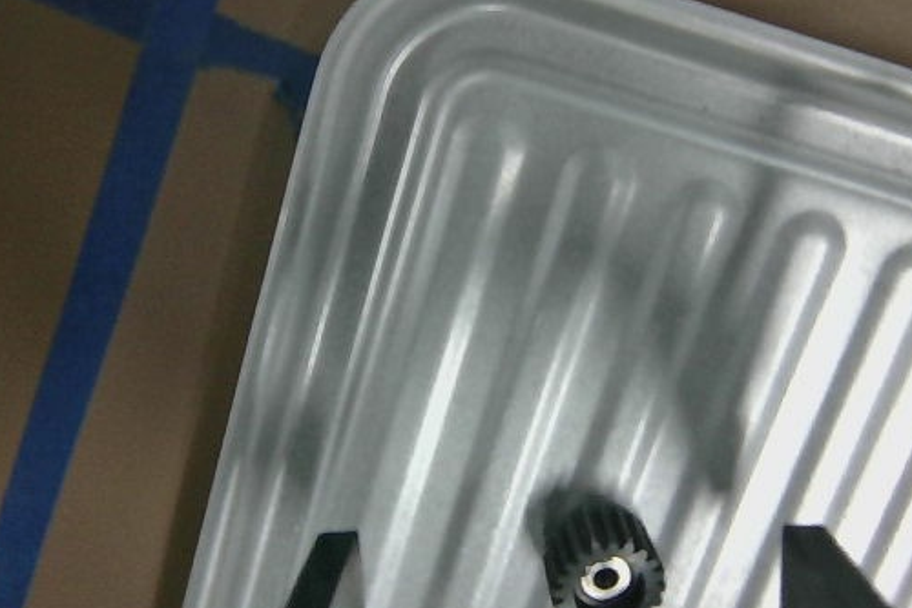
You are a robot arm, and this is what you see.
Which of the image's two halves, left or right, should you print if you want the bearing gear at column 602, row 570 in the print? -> right
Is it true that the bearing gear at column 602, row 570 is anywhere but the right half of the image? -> no
